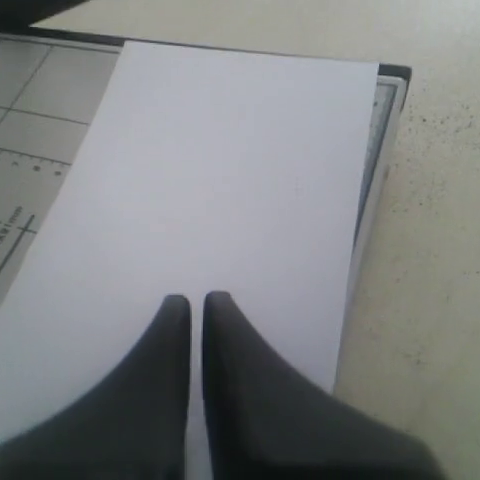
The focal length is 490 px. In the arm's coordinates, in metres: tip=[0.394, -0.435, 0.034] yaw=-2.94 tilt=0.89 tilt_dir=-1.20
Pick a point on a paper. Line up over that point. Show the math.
Paper: at (214, 177)
Going straight down, the gripper lands at: (216, 367)
Error right in the picture ≈ 0.000 m
Error up in the picture ≈ 0.065 m
Picture right, in the arm's axes = (cos(yaw), sin(yaw)) = (cos(-2.94), sin(-2.94)) = (-0.980, -0.200)
Picture up, in the arm's axes = (-sin(yaw), cos(yaw)) = (0.200, -0.980)
Move = error right × picture right + error up × picture up = 0.000 × (-0.980, -0.200) + 0.065 × (0.200, -0.980) = (0.013, -0.064) m
New position = tip + move = (0.394, -0.435) + (0.013, -0.064) = (0.407, -0.499) m
Length of the move = √(0.013² + (-0.064)²) = 0.065 m
Lined up already (within 0.02 m)? 0.065 ≥ 0.02, so no
